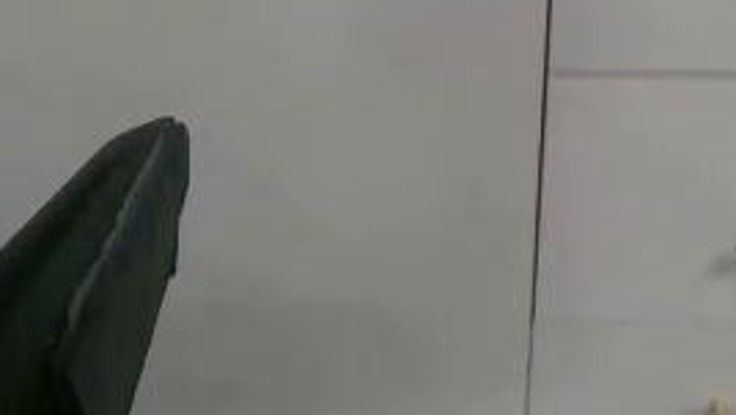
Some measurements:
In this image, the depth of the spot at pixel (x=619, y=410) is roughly 722 mm.
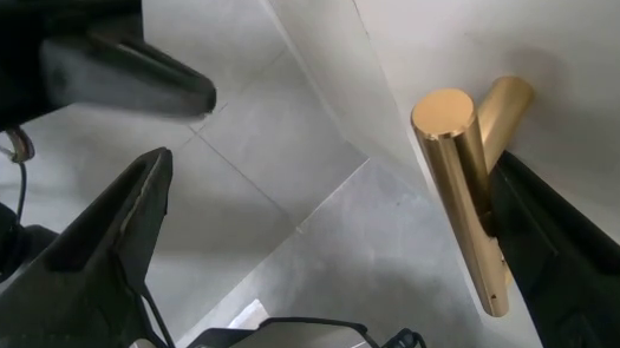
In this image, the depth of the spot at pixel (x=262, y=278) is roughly 885 mm.
